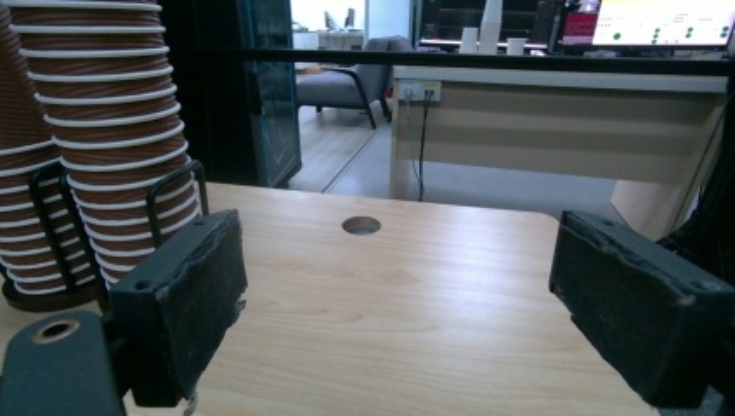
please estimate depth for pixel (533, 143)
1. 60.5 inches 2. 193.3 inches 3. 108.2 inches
1
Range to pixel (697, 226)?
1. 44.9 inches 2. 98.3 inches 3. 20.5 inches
1
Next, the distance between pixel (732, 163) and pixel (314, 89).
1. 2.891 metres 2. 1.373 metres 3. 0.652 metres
1
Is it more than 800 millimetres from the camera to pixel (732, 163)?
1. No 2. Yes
2
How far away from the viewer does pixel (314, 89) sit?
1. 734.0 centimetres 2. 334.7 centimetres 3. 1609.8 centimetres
2
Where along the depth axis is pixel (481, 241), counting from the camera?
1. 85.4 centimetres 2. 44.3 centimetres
2
